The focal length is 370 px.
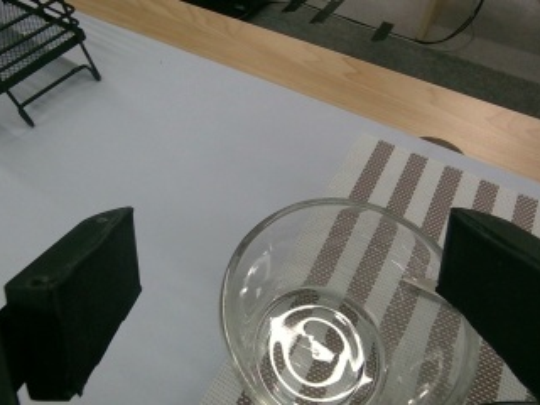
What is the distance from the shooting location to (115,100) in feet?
0.886

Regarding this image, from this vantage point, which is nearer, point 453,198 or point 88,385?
point 88,385

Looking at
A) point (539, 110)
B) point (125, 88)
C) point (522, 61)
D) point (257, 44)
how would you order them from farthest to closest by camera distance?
1. point (522, 61)
2. point (539, 110)
3. point (257, 44)
4. point (125, 88)

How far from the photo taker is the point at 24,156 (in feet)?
0.792

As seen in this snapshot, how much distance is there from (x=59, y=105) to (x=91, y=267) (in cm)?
24.4

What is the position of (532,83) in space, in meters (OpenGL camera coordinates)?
(0.850, 0.386, -1.208)

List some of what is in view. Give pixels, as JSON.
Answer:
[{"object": "clear round glass bowl", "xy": [329, 318]}]

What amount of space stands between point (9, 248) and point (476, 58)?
1.464 metres

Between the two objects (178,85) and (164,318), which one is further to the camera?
(178,85)

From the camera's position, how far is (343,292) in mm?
184

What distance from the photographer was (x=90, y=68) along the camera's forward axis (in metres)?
0.276

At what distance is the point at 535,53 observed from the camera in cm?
128.4

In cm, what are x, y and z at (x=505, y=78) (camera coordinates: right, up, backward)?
(77.2, 40.7, -122.1)

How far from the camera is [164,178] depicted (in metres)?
0.233

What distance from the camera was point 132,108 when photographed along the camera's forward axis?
0.265m

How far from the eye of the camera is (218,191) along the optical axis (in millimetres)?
228

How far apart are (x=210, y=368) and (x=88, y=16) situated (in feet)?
1.064

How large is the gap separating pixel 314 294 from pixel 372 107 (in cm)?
17.7
